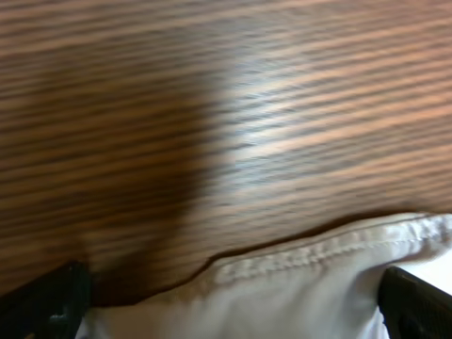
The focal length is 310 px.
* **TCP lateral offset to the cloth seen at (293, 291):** Right by 20mm
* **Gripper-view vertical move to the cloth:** Down
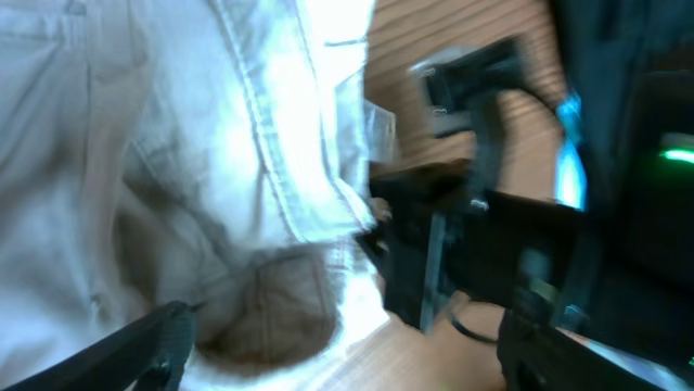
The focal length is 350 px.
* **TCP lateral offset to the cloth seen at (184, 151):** Left by 78mm
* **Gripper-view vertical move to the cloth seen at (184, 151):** Up
